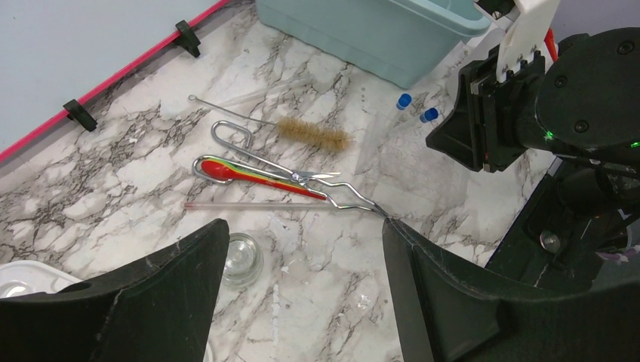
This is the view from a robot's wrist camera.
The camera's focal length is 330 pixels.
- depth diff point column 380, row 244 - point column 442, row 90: -10.2 centimeters
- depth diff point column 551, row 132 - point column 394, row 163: -25.0 centimeters
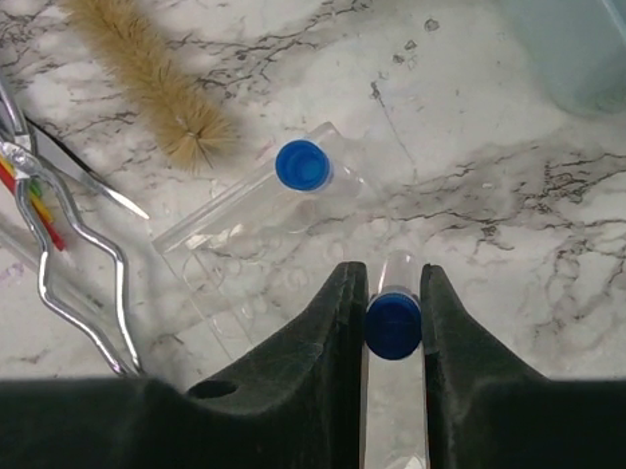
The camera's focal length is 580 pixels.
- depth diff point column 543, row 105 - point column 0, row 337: -4.3 centimeters
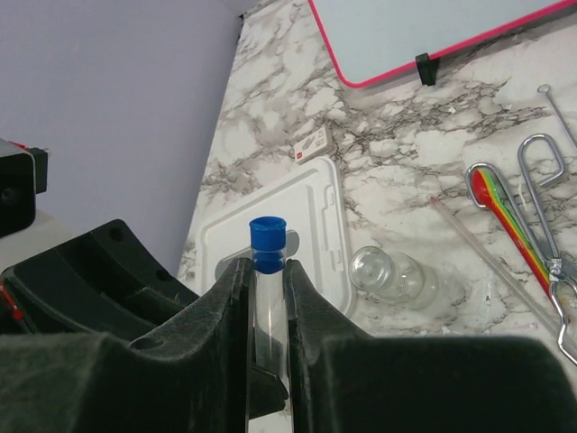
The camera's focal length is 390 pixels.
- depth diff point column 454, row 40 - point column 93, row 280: 20.8 centimeters
